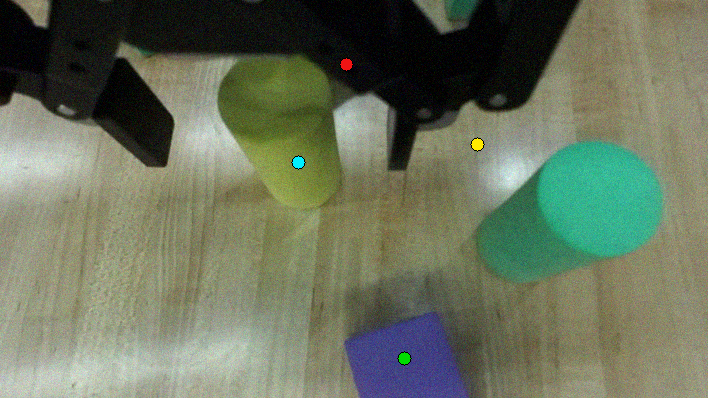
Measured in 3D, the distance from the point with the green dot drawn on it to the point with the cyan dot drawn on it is 81 mm.
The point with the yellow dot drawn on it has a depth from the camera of 217 mm.
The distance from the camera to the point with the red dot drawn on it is 88 mm.
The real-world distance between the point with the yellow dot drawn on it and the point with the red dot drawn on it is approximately 146 mm.
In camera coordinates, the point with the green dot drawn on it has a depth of 146 mm.
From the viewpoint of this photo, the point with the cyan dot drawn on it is 148 mm away.
